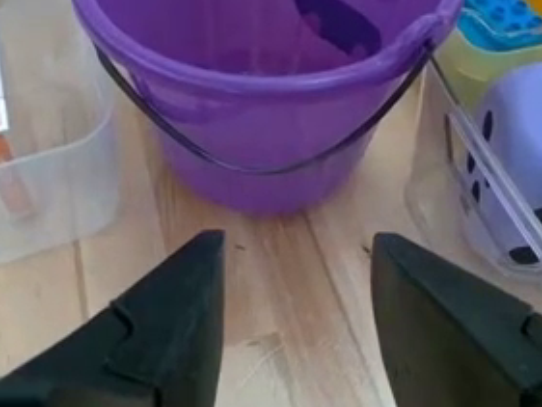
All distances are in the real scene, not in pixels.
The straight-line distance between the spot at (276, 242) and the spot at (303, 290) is 3cm.
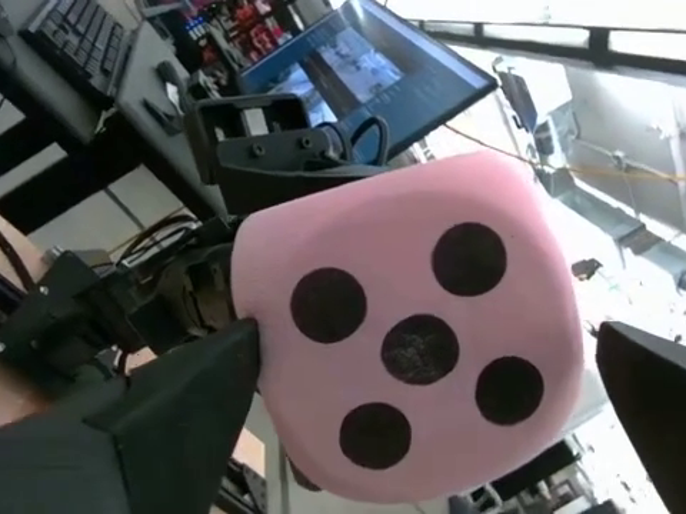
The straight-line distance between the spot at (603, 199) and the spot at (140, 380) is 468cm.
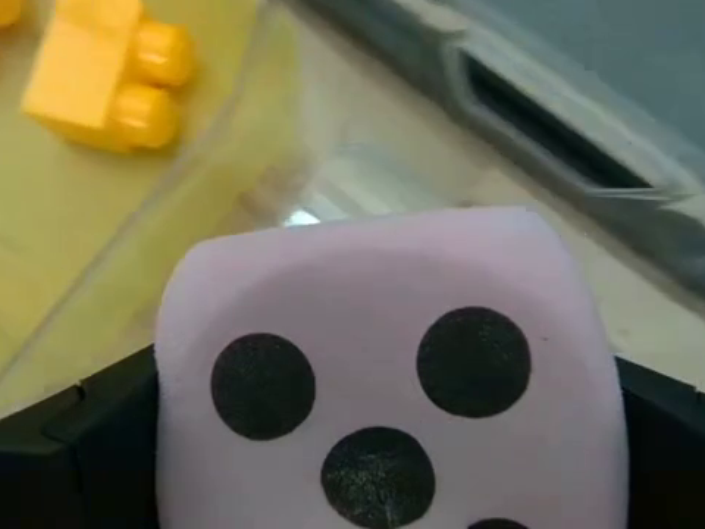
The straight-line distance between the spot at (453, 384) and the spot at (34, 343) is 22cm.
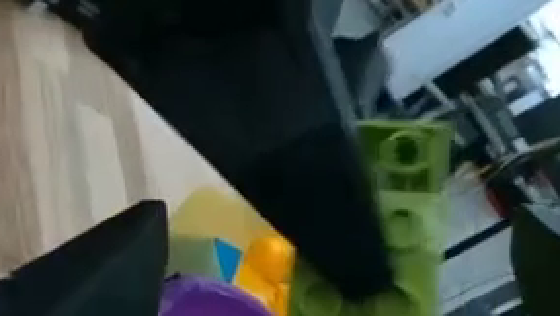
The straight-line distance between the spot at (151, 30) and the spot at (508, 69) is 518cm.
